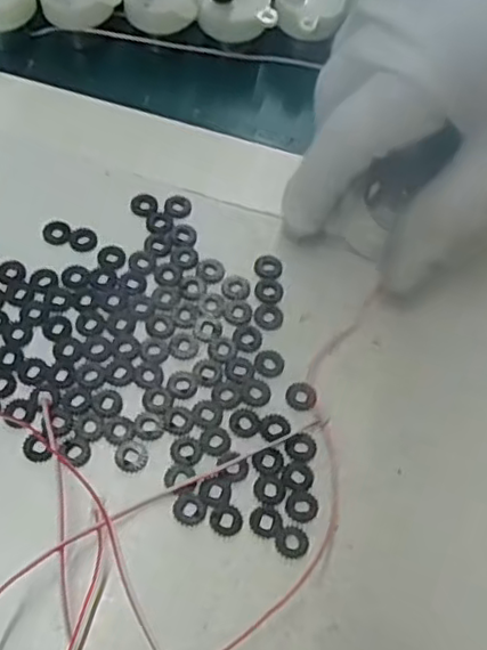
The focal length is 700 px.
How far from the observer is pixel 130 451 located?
0.229m

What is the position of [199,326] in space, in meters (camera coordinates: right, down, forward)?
(-0.017, 0.002, 0.257)

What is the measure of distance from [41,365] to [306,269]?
106 mm

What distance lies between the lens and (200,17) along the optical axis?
0.316 metres

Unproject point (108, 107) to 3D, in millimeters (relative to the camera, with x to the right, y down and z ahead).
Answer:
(-60, -93, 313)

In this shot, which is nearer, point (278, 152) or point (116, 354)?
point (116, 354)

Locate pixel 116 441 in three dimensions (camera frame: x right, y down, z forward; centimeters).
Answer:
(-4.3, 4.0, 23.1)

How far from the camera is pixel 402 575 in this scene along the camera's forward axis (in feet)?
0.710

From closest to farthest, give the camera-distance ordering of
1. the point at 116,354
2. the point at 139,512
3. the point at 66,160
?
the point at 139,512
the point at 116,354
the point at 66,160

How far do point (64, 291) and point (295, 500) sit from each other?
0.114m

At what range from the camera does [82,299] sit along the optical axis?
10.17 inches

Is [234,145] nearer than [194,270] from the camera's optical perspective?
No

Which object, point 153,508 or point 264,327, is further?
point 264,327

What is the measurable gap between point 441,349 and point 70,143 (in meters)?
0.175

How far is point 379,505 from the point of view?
0.747 feet

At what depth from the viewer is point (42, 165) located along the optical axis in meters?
0.292

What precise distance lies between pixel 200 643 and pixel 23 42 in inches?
10.61

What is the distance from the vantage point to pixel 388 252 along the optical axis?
0.260 metres

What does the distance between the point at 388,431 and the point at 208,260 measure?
0.094 metres

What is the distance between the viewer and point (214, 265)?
0.272 m

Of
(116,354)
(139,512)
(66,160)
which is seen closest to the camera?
(139,512)

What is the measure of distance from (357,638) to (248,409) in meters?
0.082

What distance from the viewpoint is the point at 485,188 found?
239mm
